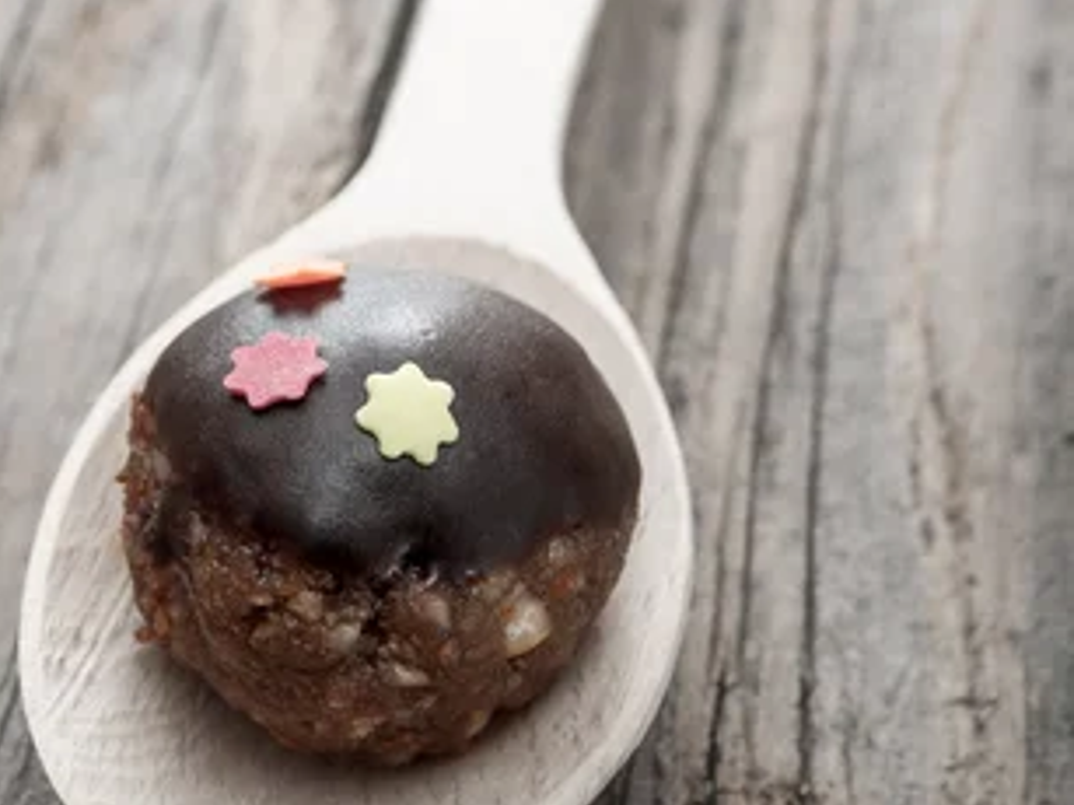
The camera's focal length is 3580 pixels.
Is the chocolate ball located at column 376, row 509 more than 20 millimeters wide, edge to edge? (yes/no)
Yes.
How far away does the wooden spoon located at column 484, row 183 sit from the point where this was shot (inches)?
12.1 inches.
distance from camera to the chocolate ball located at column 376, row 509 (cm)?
26.4 centimeters.
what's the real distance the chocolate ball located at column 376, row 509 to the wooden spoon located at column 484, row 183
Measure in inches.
2.0 inches.
